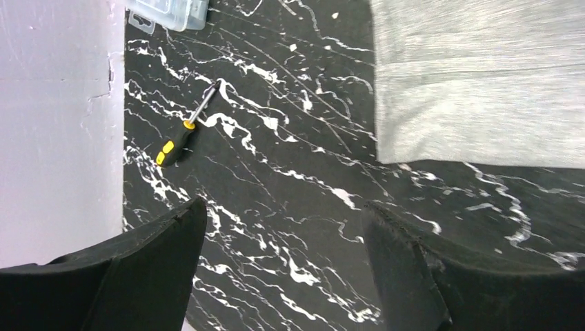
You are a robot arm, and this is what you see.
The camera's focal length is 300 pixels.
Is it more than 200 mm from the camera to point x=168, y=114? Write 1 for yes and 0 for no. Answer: 1
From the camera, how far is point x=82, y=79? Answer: Roughly 407 mm.
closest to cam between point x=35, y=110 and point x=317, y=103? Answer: Point x=317, y=103.
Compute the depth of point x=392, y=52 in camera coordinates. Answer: Roughly 241 mm.
